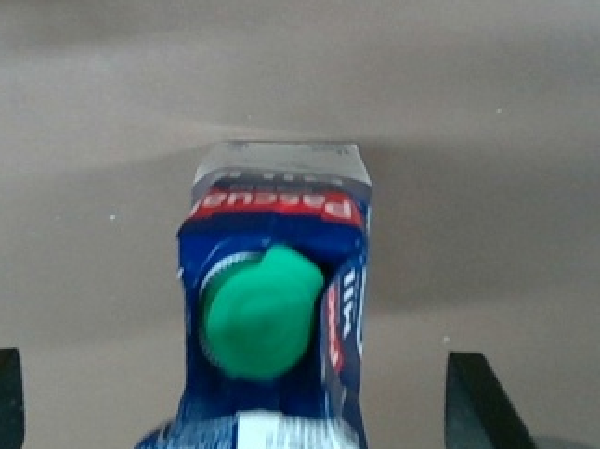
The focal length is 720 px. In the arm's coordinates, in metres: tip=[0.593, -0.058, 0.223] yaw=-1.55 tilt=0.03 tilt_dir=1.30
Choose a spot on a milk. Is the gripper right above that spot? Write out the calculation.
Milk: at (259, 310)
Going straight down, the gripper lands at: (244, 341)
Error right in the image: about 0.004 m
Error up in the image: about 0.009 m
Image right, in the arm's axes = (cos(yaw), sin(yaw)) = (cos(-1.55), sin(-1.55)) = (0.021, -1.000)
Image up, in the arm's axes = (-sin(yaw), cos(yaw)) = (1.000, 0.021)
Move = error right * image right + error up * image up = 0.004 * (0.021, -1.000) + 0.009 * (1.000, 0.021) = (0.009, -0.004) m
New position = tip + move = (0.593, -0.058) + (0.009, -0.004) = (0.602, -0.062) m
Distance to move = sqrt(0.009^2 + (-0.004)^2) = 0.010 m
Lined up (within 0.02 m)? 0.010 < 0.02, so yes
